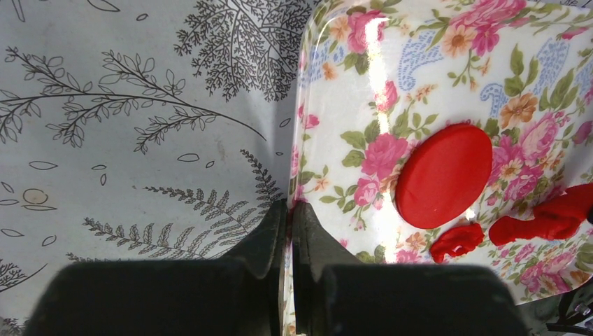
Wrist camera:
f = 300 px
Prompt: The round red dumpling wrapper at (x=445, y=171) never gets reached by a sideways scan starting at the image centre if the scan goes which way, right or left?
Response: left

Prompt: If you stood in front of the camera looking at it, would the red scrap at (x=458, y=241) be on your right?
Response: no

